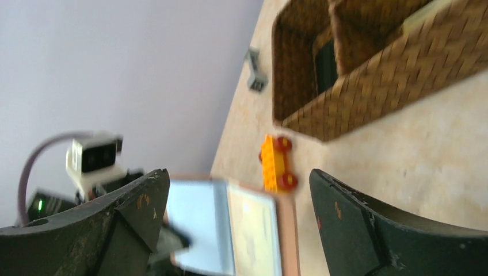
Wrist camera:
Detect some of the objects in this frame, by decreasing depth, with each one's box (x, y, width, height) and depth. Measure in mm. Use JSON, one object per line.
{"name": "yellow object", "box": [261, 135, 28, 58], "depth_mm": 374}
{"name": "yellow toy car", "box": [259, 135, 39, 58], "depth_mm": 364}
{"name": "dark green object", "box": [315, 40, 23, 54], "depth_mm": 339}
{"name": "open book", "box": [166, 179, 132, 97], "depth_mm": 232}
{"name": "brown divided box", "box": [272, 0, 216, 141], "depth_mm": 190}
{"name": "brown divided box", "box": [170, 175, 130, 101], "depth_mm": 188}

